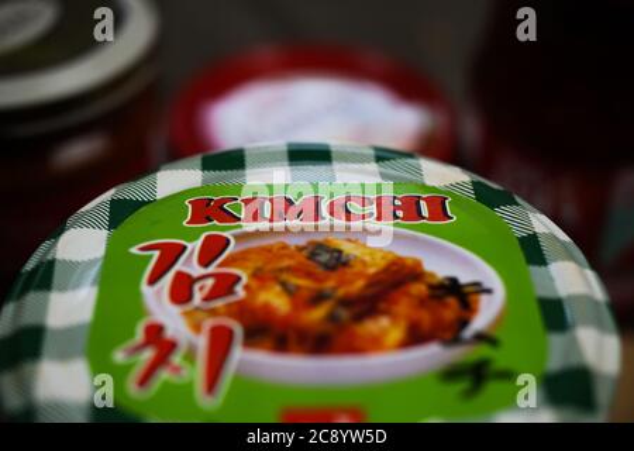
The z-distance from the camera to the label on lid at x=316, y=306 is 8.0 inches.
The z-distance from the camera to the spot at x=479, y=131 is 14.0 inches.
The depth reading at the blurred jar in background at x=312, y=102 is 14.2 inches.
